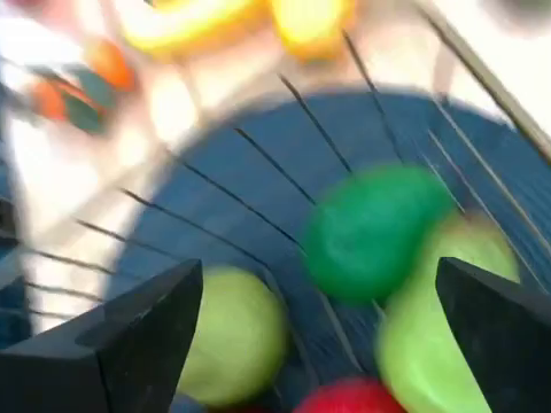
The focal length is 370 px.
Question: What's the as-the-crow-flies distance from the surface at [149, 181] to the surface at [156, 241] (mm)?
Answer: 55 millimetres

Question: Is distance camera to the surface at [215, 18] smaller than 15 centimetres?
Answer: no

